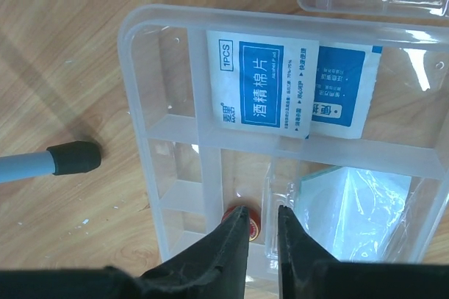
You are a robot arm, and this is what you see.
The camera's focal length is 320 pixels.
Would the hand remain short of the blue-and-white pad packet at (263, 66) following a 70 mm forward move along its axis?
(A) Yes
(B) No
B
